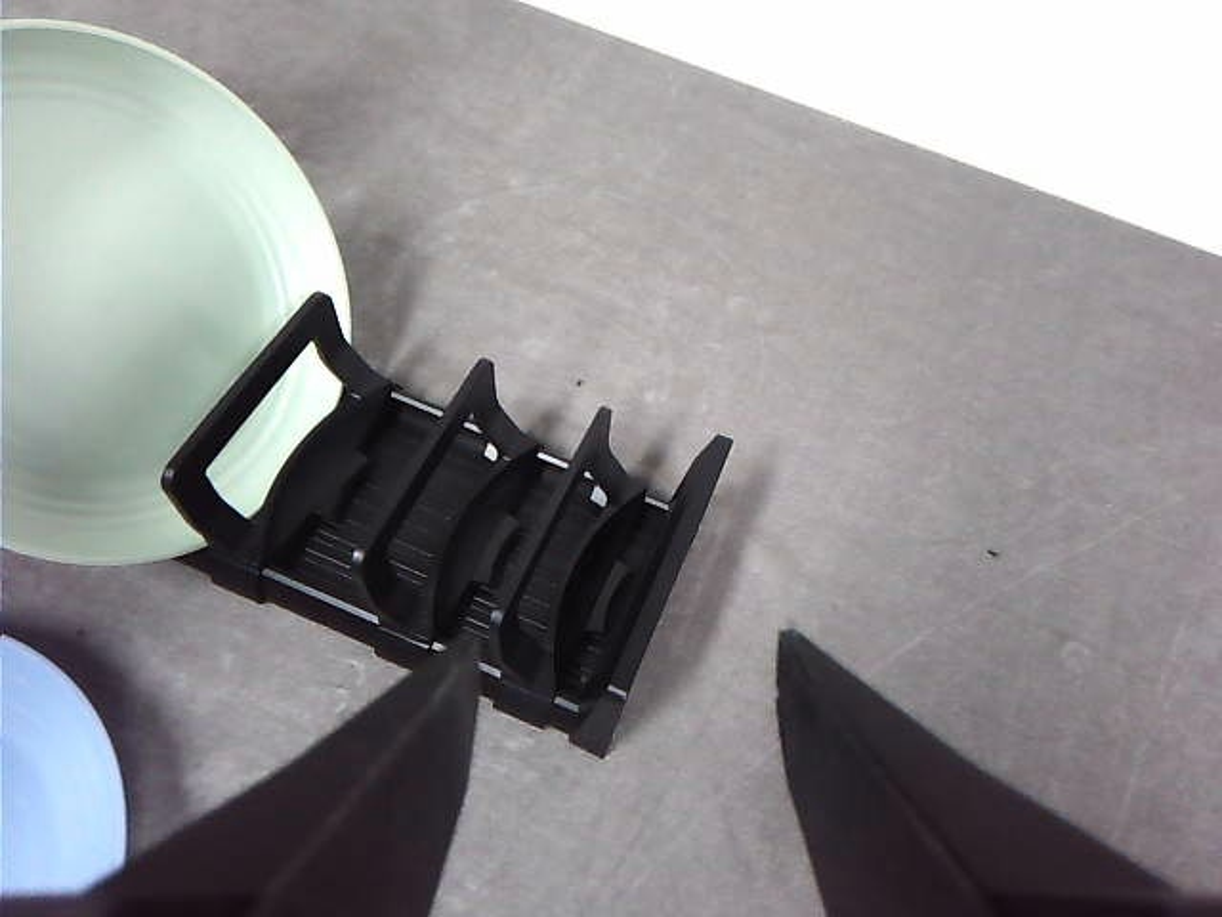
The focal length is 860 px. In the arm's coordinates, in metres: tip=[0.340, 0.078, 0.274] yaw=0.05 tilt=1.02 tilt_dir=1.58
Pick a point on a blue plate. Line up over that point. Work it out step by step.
Blue plate: pixel (48, 784)
Spot straight below the gripper: below the picture
Error right in the picture ≈ -0.193 m
Error up in the picture ≈ 0.042 m
Picture right, in the arm's axes = (cos(yaw), sin(yaw)) = (cos(0.05), sin(0.05)) = (0.999, 0.050)
Picture up, in the arm's axes = (-sin(yaw), cos(yaw)) = (-0.050, 0.999)
Move = error right * picture right + error up * picture up = -0.193 * (0.999, 0.050) + 0.042 * (-0.050, 0.999) = (-0.195, 0.032) m
Target = tip + move = (0.340, 0.078) + (-0.195, 0.032) = (0.145, 0.110) m
Length of the move = sqrt((-0.195)^2 + 0.032^2) = 0.198 m
Already lined up (within 0.02 m)? 0.198 >= 0.02, so no
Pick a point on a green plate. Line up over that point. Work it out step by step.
Green plate: pixel (136, 287)
Spot straight below the gripper: below the picture
Error right in the picture ≈ -0.191 m
Error up in the picture ≈ 0.218 m
Picture right, in the arm's axes = (cos(yaw), sin(yaw)) = (cos(0.05), sin(0.05)) = (0.999, 0.050)
Picture up, in the arm's axes = (-sin(yaw), cos(yaw)) = (-0.050, 0.999)
Move = error right * picture right + error up * picture up = -0.191 * (0.999, 0.050) + 0.218 * (-0.050, 0.999) = (-0.202, 0.208) m
Target = tip + move = (0.340, 0.078) + (-0.202, 0.208) = (0.138, 0.286) m
Length of the move = sqrt((-0.202)^2 + 0.208^2) = 0.290 m
Already lined up (within 0.02 m)? 0.290 >= 0.02, so no
